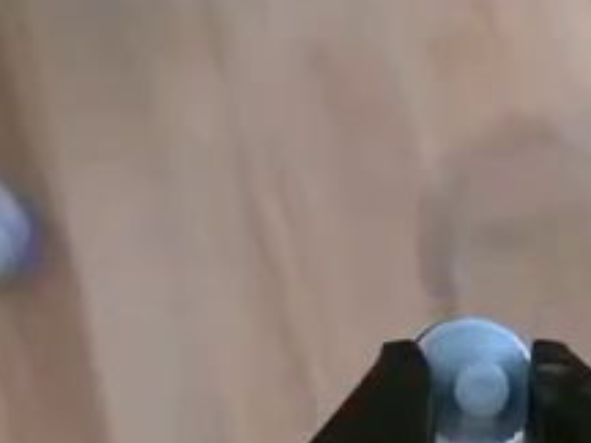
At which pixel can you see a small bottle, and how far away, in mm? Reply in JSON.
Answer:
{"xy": [471, 389], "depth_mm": 104}

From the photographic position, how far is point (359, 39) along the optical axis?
0.354m

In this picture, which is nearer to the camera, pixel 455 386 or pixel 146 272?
pixel 455 386

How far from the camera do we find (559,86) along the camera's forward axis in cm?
34.8

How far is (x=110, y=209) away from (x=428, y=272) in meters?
0.122

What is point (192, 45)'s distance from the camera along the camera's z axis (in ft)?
1.163

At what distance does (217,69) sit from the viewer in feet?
1.155

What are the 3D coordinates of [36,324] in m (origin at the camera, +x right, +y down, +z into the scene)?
(-0.092, 0.037, 0.334)

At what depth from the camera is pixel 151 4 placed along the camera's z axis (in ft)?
1.175

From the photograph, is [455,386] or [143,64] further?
[143,64]

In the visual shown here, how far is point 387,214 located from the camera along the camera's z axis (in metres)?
0.340

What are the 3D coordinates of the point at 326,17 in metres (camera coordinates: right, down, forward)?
(0.014, -0.081, 0.356)

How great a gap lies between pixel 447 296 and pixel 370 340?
3.4 cm

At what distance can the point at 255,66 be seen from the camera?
35.2cm

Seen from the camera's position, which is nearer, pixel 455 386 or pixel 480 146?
pixel 455 386

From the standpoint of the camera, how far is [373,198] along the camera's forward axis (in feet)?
1.120

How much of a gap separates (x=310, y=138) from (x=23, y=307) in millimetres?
123

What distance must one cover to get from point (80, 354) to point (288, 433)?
8.1 centimetres
